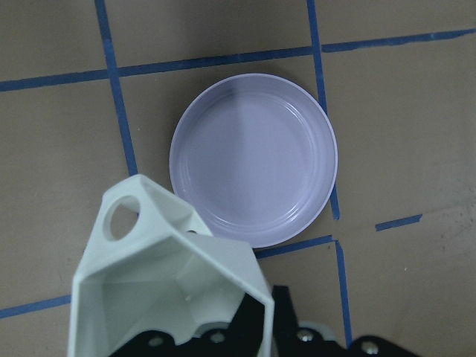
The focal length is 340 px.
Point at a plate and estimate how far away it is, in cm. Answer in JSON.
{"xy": [253, 161], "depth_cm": 41.0}
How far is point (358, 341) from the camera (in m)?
0.109
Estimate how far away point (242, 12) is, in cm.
39.3
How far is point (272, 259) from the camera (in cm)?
43.9
